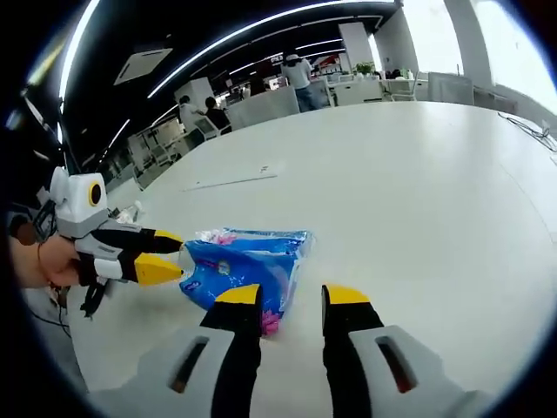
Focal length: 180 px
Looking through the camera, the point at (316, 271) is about 15.9 cm away.
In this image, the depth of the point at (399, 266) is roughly 13.4 cm.
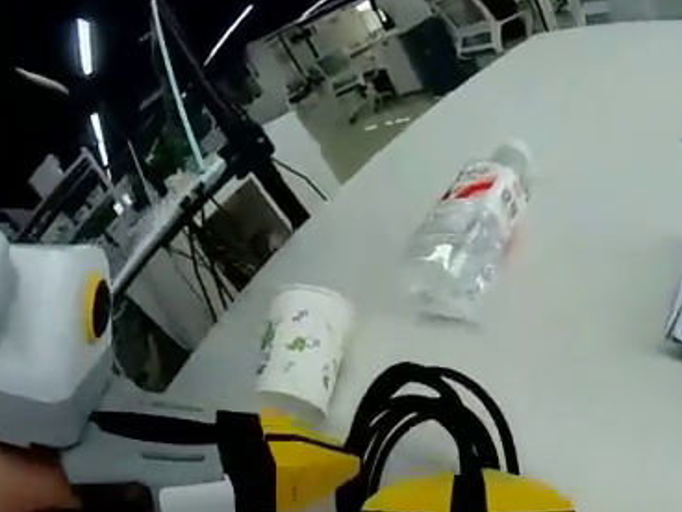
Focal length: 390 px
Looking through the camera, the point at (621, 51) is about 48.2 cm away.
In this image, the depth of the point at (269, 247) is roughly 229.0 cm.
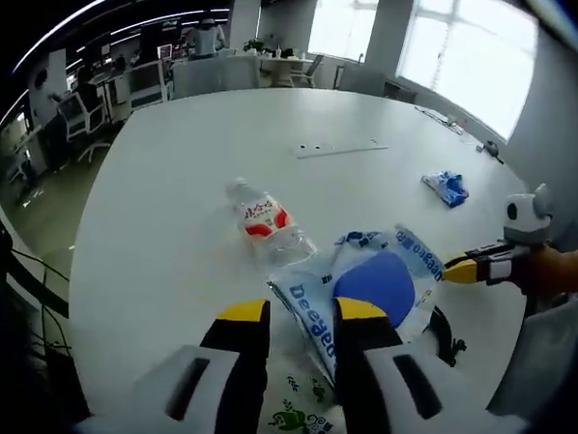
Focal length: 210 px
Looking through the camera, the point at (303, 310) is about 12.4 cm away.
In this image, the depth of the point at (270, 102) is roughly 63.6 cm.
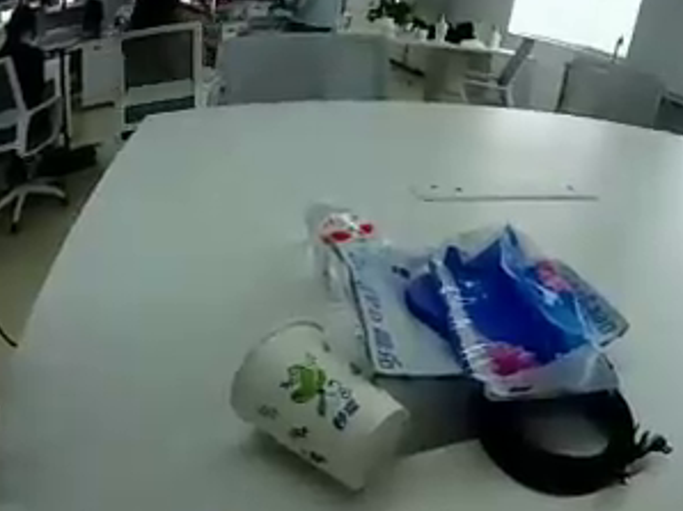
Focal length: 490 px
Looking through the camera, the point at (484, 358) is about 26.8 cm away.
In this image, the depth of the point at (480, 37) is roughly 367.9 cm.
